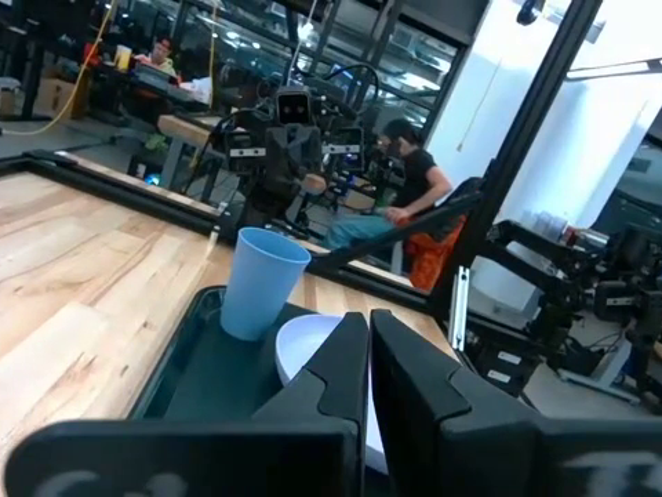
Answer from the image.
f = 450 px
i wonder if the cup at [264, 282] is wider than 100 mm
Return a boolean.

False

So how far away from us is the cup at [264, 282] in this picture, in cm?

Roughly 46.3 cm.

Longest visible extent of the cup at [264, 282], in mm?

Around 125 mm long.

